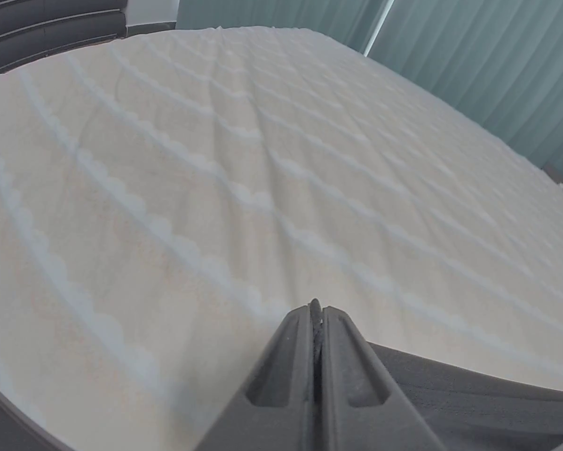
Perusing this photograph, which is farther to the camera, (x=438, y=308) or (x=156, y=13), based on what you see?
(x=156, y=13)

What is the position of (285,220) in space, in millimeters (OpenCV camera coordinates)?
(4, -4, 221)

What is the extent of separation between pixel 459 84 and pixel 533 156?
28.49 inches

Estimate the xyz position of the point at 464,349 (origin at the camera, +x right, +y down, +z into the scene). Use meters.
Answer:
(0.165, 0.124, 0.182)

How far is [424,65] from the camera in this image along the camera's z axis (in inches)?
40.84

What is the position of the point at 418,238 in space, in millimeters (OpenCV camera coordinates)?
(156, 19, 255)

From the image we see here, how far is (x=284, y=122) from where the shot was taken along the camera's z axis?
322 millimetres

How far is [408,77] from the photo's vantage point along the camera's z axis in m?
1.126

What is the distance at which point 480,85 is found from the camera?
0.946m

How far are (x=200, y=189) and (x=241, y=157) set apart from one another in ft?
0.201

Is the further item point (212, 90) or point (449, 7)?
point (449, 7)

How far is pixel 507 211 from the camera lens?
0.375m

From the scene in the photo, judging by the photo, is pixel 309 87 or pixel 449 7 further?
pixel 449 7

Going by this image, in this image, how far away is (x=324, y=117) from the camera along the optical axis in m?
0.368

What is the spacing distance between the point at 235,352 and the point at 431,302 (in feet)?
0.595

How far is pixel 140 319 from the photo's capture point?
0.143m

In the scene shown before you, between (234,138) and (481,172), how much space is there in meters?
0.563

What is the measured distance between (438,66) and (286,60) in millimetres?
1104

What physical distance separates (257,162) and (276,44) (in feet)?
1.767

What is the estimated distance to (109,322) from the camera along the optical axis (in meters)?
0.136

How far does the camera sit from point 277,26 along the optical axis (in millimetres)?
1275

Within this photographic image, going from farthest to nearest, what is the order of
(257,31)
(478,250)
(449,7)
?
(449,7)
(257,31)
(478,250)

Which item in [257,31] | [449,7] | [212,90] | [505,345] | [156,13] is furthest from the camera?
[156,13]
